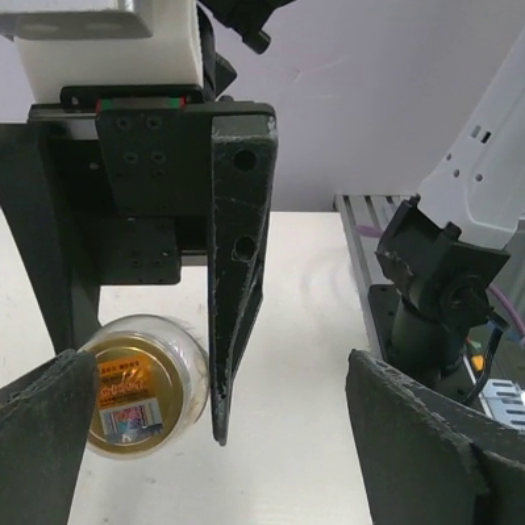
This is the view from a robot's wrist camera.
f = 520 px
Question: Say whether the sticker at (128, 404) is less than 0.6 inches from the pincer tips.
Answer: No.

